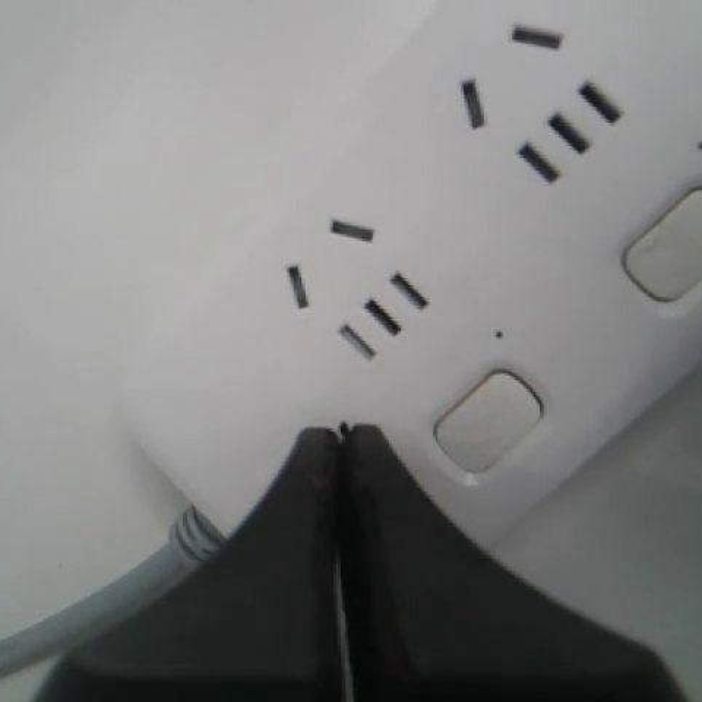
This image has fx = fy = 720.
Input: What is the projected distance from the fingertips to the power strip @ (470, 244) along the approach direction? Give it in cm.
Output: approximately 1.0 cm
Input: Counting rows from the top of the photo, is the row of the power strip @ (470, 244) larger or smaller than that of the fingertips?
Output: smaller
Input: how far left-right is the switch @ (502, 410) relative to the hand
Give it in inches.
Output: right by 1.0 in
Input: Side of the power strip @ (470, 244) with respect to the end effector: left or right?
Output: right
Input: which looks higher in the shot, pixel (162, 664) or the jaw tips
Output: the jaw tips
